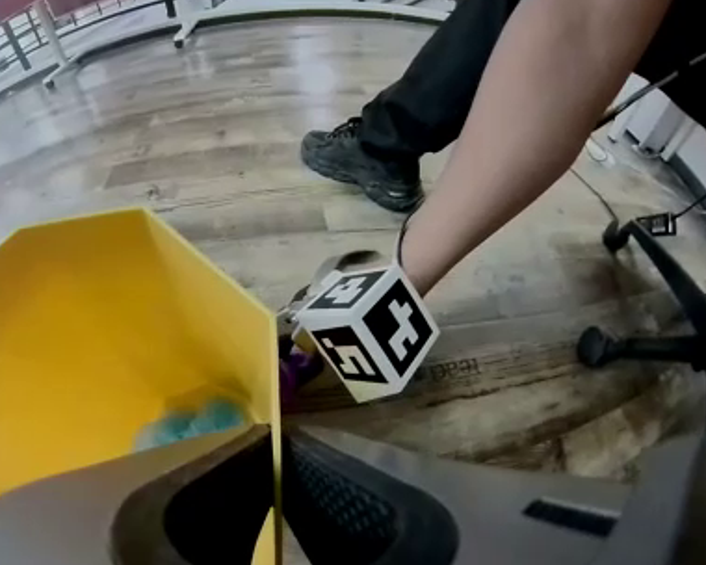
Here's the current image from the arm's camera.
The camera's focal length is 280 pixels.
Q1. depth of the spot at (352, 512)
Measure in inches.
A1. 2.6 inches

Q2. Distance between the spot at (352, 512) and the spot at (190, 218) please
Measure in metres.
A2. 0.547 metres

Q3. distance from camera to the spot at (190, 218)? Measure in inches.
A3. 18.6 inches

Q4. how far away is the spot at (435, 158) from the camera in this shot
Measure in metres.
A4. 0.687 metres

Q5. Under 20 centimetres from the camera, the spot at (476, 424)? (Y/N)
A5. N

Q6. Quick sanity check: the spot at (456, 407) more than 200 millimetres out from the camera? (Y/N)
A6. Y

